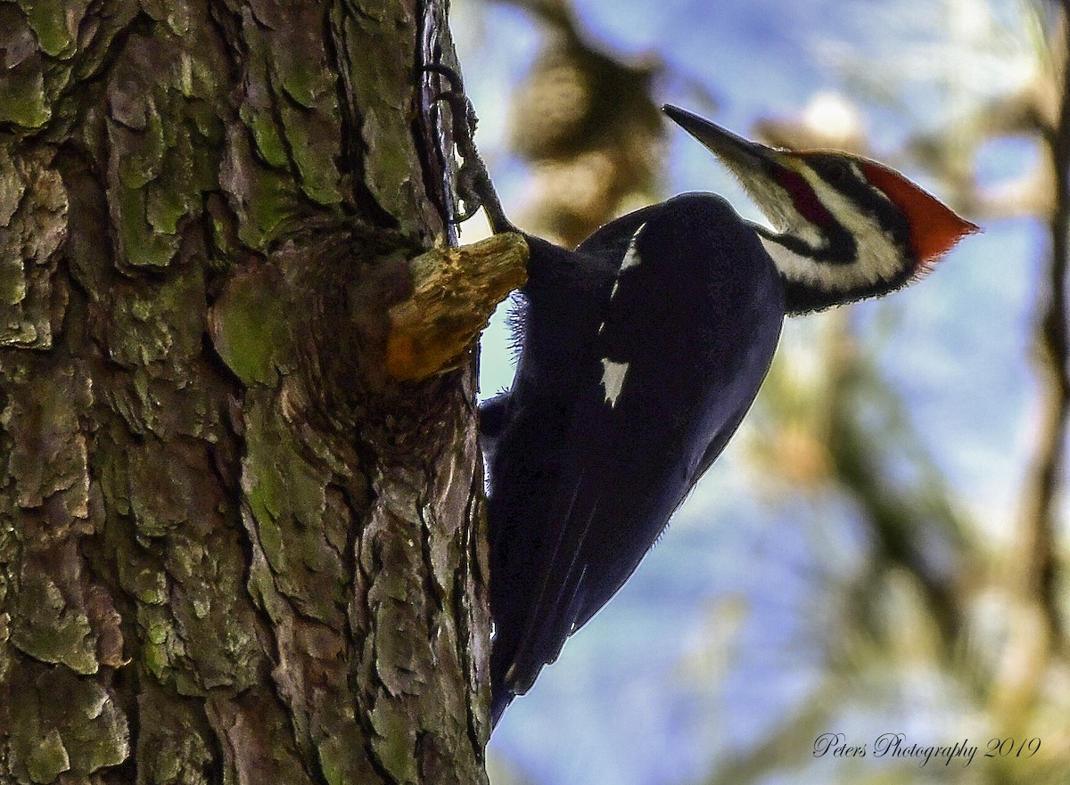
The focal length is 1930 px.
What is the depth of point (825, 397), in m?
1.143
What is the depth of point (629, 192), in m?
1.143
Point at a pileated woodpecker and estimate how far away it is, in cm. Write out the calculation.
Position in the image: (663, 367)
Endpoints: (492, 717), (839, 153)
Size in pixels = √((839 − 492)² + (717 − 153)²) = 662 px
Actual size ≈ 29.0 cm
Depth = focal length × actual size / size in pixels = 1930 × 29.0 / 662 = 84.5 cm
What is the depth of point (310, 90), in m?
0.676
